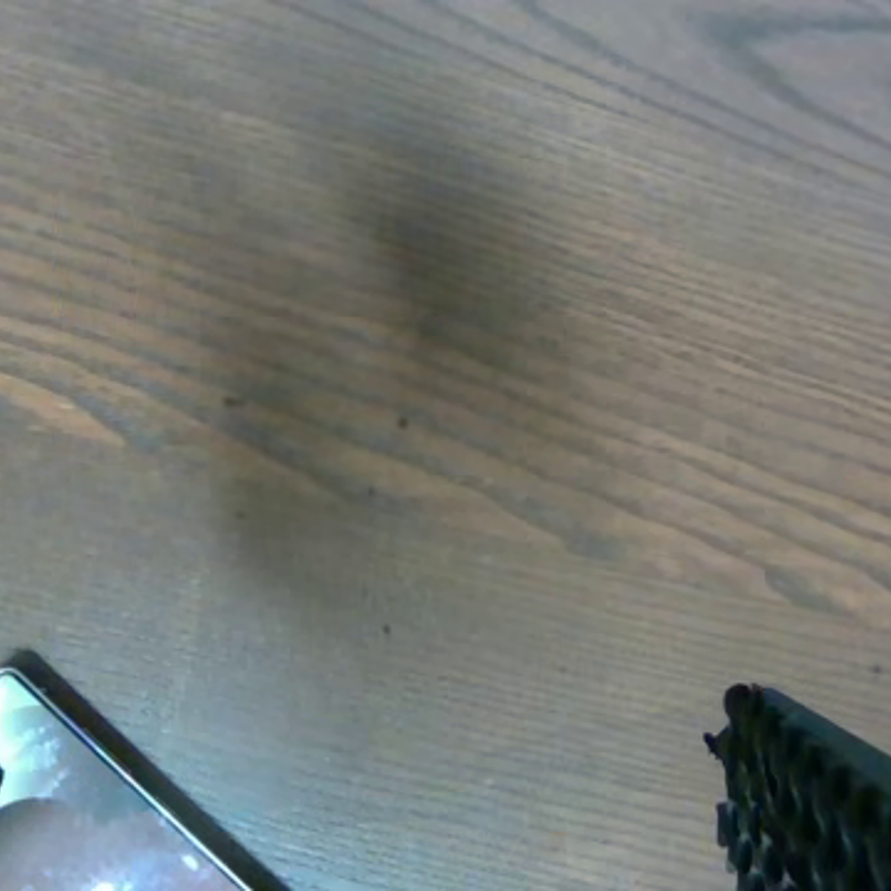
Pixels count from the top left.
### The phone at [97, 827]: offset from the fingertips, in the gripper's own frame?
left by 8.6 centimeters, down by 14.4 centimeters and forward by 10.0 centimeters

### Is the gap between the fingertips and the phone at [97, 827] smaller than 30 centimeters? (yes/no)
yes

